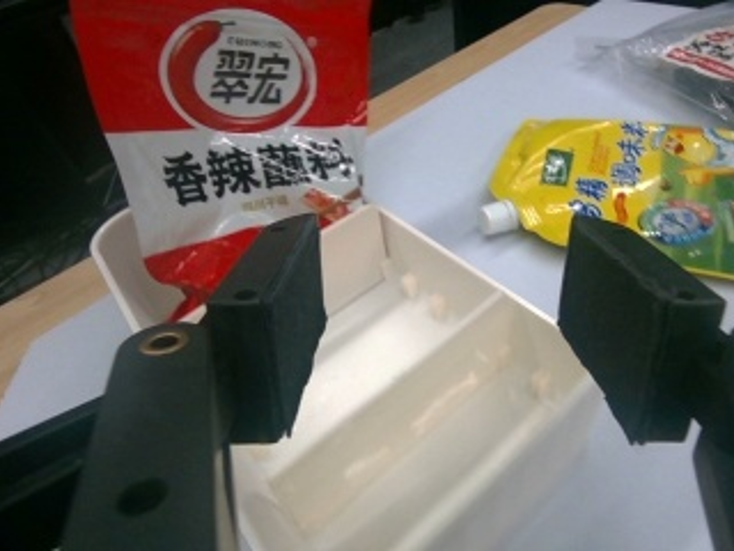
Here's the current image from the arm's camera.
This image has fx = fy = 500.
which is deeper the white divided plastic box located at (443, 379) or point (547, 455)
the white divided plastic box located at (443, 379)
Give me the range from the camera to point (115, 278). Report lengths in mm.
~247 millimeters
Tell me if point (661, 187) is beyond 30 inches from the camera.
no
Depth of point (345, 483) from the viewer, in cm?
~22.3 centimeters
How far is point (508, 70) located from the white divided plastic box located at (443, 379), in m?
~0.409 meters
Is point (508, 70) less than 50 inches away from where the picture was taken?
yes
